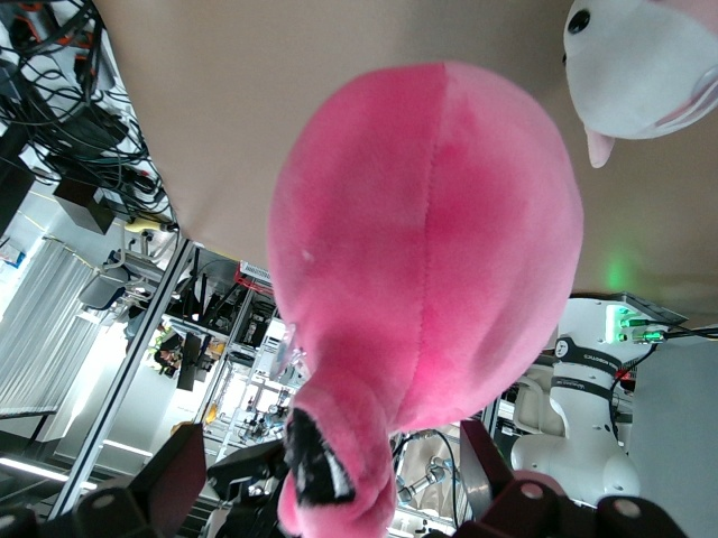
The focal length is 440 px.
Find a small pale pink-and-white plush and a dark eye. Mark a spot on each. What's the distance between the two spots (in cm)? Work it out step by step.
Small pale pink-and-white plush: pixel (644, 67), depth ≈ 25.9 cm
Dark eye: pixel (320, 460), depth ≈ 21.0 cm
Difference in the image plane ≈ 28.7 cm
Depth difference = 25.9 − 21.0 = 4.9 cm
Straight-line distance = √(difference in the image plane² + depth difference²) = √(28.7² + 4.9²) = 29.1 cm
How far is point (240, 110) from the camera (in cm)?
69.4
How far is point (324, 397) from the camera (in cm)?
22.0
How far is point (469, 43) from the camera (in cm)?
45.9
